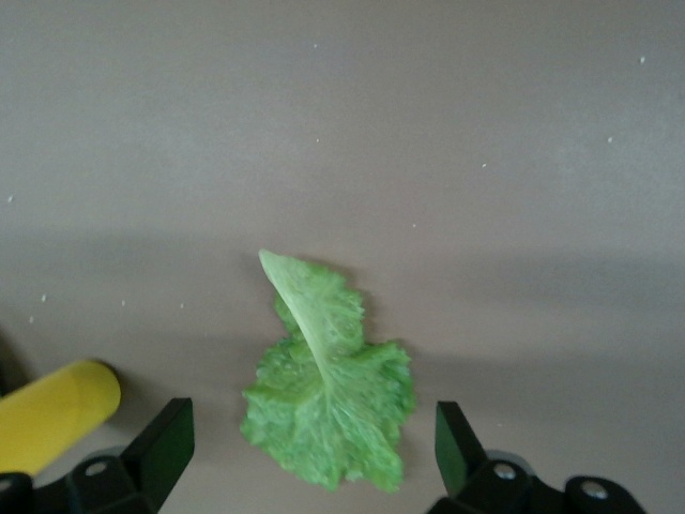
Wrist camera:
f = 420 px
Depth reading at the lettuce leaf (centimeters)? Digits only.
25.8
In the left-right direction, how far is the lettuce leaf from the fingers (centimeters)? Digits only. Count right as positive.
+0.4
